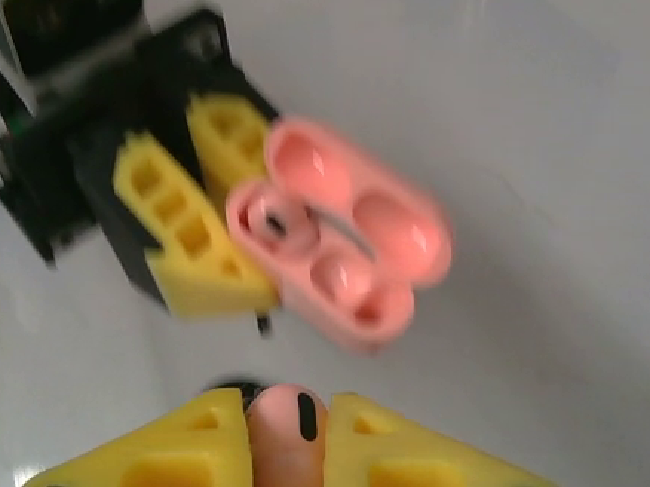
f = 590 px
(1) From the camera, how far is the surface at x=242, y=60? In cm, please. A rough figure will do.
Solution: 53 cm.
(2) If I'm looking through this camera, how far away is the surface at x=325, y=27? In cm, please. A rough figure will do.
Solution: 56 cm.
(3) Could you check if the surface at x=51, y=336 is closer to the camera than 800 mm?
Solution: Yes.
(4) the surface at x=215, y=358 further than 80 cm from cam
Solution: No.
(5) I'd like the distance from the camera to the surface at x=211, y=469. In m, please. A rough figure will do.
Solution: 0.07 m.
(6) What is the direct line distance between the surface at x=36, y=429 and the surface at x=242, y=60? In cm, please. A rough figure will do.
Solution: 36 cm.
